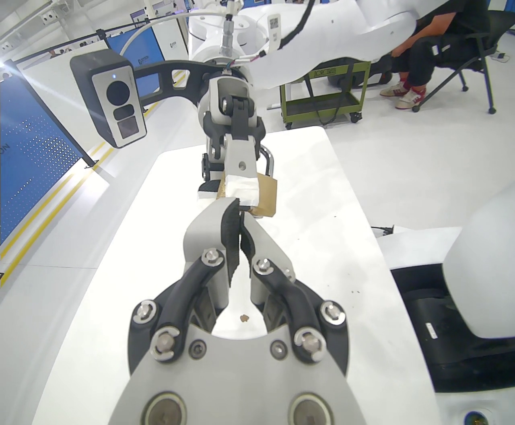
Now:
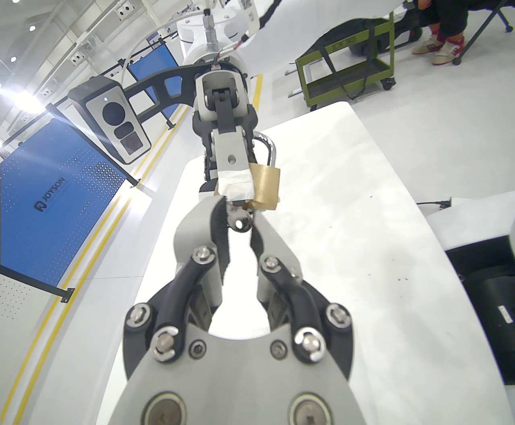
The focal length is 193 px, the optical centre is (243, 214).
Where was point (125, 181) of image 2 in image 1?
[80, 160]
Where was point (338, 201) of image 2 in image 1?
[307, 217]
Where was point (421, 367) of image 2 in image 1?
[366, 371]
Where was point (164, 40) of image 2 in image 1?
[150, 22]
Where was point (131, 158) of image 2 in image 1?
[123, 142]
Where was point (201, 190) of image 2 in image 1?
[200, 189]
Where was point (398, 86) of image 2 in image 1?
[364, 121]
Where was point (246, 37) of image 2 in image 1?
[264, 53]
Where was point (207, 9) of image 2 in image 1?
[230, 15]
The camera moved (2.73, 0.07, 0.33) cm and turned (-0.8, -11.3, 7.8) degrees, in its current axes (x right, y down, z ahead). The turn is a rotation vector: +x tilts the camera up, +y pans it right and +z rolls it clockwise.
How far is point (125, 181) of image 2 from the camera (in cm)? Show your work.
Match in image 1: (80, 160)
Lens distortion: too large to triangulate
Estimated depth ≈ 246.3 cm
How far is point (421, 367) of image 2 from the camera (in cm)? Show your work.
Match in image 1: (366, 371)
Lens distortion: too large to triangulate
Estimated depth ≈ 19.2 cm
